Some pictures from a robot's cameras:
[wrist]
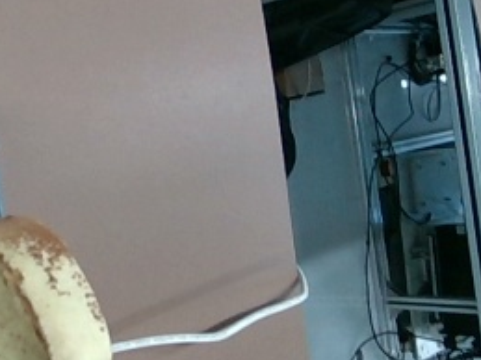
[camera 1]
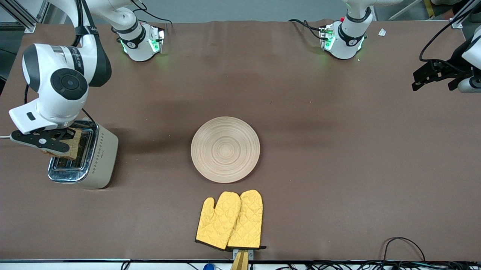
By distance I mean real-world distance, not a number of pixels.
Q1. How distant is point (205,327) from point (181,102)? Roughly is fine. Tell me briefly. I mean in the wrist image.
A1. Close to 8 in.

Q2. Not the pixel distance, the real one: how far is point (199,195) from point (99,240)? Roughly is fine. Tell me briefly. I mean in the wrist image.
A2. Best guess: 5 in.

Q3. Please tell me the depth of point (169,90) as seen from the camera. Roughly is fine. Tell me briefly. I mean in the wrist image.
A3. 26 in or so.

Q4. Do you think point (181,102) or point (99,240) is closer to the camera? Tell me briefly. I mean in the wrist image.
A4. It's point (99,240).

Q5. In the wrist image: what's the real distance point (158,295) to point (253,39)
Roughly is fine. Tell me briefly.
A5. Around 12 in, point to point.

